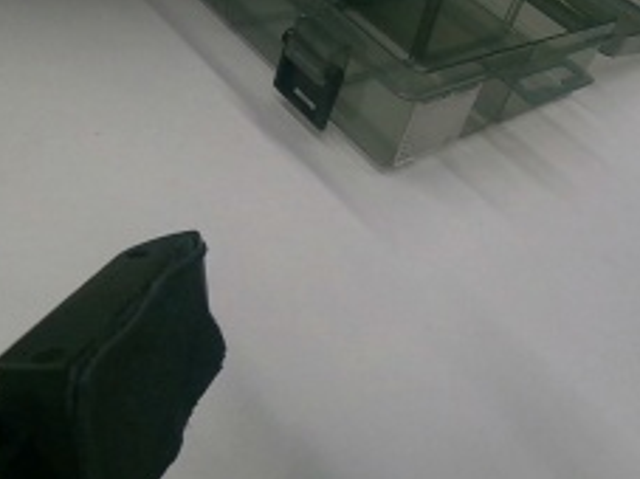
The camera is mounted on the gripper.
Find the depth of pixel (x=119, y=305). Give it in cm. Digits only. 7.6
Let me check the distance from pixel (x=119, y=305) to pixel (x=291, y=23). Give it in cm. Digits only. 16.3
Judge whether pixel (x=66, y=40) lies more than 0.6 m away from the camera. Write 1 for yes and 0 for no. 0
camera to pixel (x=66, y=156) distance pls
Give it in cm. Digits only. 19.1
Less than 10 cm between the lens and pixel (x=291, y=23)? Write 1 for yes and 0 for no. 0
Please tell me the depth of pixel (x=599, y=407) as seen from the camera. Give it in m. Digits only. 0.164
